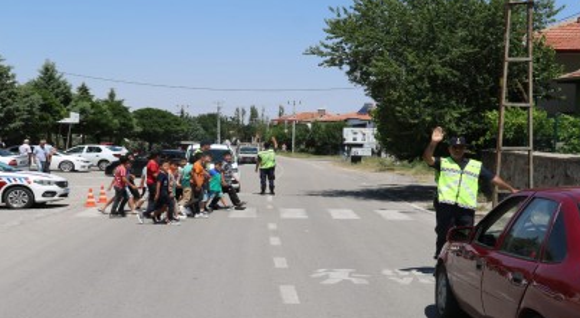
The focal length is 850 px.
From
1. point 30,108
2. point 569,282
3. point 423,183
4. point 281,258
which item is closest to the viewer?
point 569,282

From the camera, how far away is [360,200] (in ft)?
90.1

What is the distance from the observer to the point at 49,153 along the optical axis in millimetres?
34696

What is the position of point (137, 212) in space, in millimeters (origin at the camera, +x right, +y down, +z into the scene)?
(-3812, 1332, 21263)

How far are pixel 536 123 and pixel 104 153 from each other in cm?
3094

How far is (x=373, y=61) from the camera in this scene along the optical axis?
28.6 meters

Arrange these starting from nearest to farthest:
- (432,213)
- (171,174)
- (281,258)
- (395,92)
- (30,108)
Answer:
(281,258)
(171,174)
(432,213)
(395,92)
(30,108)

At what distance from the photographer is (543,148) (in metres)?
25.3

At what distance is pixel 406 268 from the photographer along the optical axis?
11749 mm

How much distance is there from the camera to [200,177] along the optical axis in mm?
20029

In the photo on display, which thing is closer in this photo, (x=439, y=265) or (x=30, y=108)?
(x=439, y=265)

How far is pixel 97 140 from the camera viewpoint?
261ft

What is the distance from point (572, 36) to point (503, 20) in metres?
10.8

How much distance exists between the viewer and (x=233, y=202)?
72.5ft

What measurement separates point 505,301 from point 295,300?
357 cm

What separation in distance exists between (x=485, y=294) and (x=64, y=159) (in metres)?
43.4

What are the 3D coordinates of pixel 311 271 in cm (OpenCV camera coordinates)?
(29, 150, 1132)

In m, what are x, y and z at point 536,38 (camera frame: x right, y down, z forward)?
(8.30, -4.07, 28.78)

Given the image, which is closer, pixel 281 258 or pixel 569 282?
pixel 569 282

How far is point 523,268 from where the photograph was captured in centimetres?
562

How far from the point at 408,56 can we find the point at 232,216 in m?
10.6

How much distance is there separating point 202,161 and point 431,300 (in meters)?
11.9

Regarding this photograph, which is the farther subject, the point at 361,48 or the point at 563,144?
the point at 361,48
